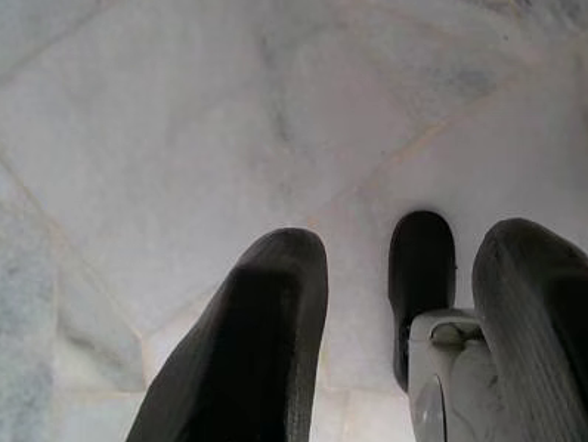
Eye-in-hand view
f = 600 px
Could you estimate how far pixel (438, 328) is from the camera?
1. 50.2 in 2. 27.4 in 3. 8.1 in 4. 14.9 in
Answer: 4
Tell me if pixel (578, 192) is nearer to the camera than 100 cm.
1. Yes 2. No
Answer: 1
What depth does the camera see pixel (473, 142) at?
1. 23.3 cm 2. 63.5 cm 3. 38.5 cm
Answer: 2
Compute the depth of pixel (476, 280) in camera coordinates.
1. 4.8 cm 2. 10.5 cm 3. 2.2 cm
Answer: 2
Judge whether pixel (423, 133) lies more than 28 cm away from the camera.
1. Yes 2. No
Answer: 1
